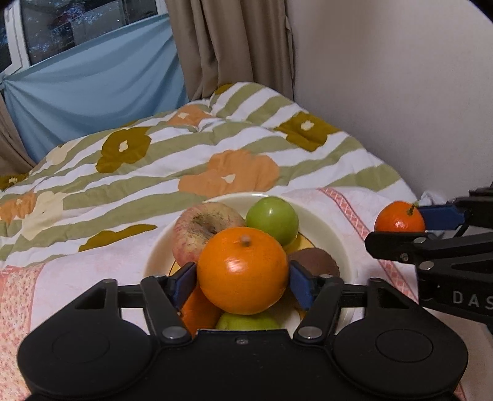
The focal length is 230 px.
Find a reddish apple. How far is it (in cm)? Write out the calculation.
Location: (197, 228)
Edge pixels: (172, 250), (229, 206)
Size in pixels = √((229 − 172)² + (250 − 206)²) = 72 px
Actual size ≈ 6.4 cm
Depth = focal length × actual size ÷ size in pixels = 230 × 6.4 ÷ 72 = 20.4 cm
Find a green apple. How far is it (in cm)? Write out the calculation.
Location: (273, 218)
Edge pixels: (252, 205), (298, 232)
Size in pixels = √((298 − 252)² + (232 − 205)²) = 53 px
Actual size ≈ 5.2 cm
Depth = focal length × actual size ÷ size in pixels = 230 × 5.2 ÷ 53 = 22.6 cm
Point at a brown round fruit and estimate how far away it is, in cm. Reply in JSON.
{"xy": [316, 259], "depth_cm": 18.5}
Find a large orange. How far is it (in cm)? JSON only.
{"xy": [243, 270], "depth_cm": 12.3}
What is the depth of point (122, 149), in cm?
75.9
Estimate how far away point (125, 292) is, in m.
0.09
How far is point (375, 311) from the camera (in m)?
0.07
